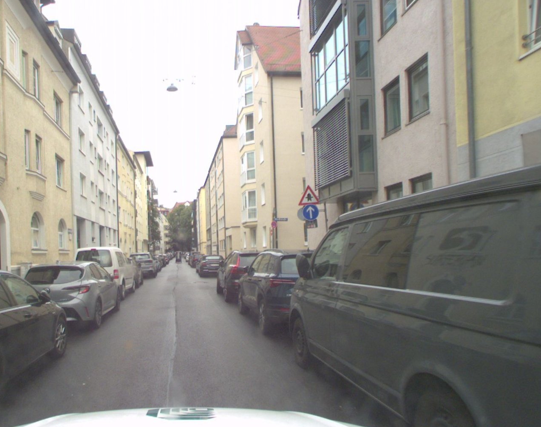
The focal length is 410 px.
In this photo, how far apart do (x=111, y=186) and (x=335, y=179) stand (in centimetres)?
2725

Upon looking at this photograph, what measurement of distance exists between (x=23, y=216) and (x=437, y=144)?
1359 cm

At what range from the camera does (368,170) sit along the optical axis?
13.2 meters

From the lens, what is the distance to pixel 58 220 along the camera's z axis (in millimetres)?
18735

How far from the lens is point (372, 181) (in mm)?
12639

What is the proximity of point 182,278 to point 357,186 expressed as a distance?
14493 mm

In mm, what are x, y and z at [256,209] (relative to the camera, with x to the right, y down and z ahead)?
(-1169, -214, 30131)

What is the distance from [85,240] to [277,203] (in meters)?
12.3

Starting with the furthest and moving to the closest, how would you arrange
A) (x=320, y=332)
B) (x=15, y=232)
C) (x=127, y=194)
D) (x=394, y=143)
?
(x=127, y=194) > (x=15, y=232) > (x=394, y=143) > (x=320, y=332)

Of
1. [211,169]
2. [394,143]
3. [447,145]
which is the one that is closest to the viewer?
[447,145]

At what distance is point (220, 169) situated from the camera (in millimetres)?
52859

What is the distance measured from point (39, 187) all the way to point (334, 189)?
38.5 ft

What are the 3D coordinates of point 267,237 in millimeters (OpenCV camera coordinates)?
(-307, 1549, 26880)

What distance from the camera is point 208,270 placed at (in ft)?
83.2

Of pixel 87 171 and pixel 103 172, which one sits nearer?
pixel 87 171

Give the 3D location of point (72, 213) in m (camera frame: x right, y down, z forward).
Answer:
(-11.10, -0.06, 21.50)

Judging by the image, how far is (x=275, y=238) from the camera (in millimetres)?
25738

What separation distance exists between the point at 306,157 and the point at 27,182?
11785 mm

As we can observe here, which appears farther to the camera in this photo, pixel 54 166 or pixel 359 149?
pixel 54 166

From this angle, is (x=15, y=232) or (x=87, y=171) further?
(x=87, y=171)

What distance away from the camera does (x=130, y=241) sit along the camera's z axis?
48.7 m

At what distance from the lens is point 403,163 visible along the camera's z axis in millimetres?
11447

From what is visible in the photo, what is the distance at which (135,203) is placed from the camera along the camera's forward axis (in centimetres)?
5778
